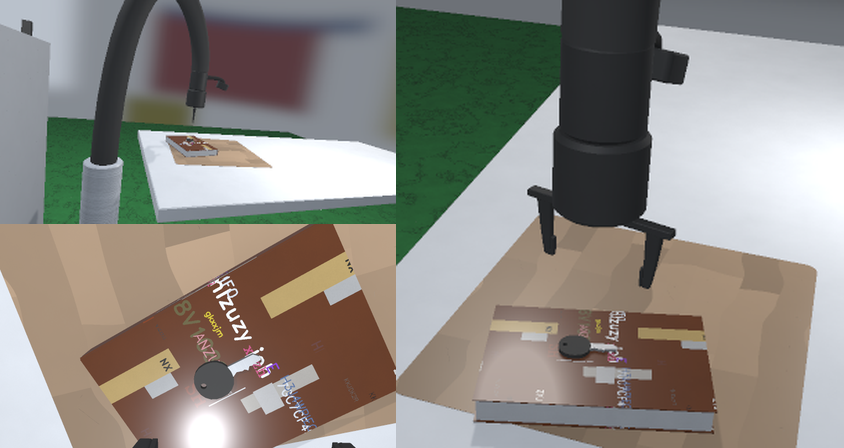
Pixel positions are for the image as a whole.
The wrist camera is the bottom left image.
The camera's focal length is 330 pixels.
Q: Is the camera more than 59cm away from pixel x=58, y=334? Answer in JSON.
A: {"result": false}
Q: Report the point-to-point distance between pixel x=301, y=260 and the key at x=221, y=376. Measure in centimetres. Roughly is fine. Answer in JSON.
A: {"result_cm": 9}
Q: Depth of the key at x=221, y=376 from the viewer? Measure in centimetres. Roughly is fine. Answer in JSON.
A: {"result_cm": 21}
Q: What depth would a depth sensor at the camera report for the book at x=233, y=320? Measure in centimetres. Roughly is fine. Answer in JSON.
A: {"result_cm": 20}
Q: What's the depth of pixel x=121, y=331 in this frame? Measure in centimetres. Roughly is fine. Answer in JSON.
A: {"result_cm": 23}
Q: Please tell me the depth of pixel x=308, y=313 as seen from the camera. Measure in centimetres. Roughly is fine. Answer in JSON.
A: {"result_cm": 20}
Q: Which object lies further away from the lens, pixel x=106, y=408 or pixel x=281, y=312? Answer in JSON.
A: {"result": "pixel x=106, y=408"}
